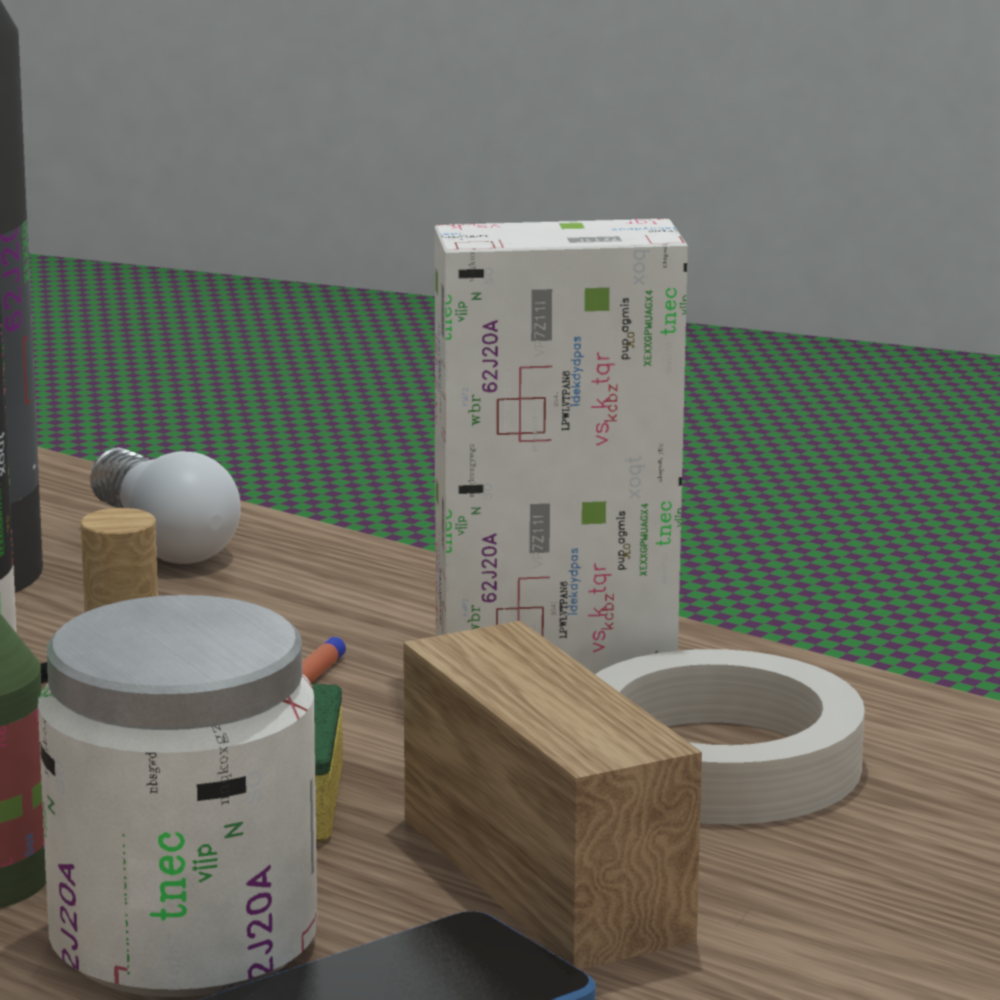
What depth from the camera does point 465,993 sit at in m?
1.016

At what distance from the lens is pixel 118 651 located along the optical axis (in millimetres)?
1019

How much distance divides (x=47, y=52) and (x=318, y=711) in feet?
10.557

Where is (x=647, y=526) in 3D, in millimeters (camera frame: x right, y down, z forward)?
(56, 10, 1235)

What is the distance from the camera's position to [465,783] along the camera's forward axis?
1.103 m

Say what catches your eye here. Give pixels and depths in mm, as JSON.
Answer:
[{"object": "jar", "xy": [178, 795], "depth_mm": 1000}, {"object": "block", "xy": [552, 793], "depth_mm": 1042}]

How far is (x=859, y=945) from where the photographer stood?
1.065m

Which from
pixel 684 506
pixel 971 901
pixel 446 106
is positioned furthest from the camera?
pixel 446 106

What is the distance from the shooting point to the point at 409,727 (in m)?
1.139

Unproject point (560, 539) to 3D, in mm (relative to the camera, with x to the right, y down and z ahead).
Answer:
(23, 15, 1232)

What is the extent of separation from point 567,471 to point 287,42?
2.993 meters

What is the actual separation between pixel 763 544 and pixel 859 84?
2.677ft

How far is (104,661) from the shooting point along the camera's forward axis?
3.318ft

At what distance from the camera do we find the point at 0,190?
130.8 cm

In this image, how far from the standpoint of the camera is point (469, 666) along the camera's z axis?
3.647 feet

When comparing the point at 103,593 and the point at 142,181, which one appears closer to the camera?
the point at 103,593

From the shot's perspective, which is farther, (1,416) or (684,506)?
(684,506)

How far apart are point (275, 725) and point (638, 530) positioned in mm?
262
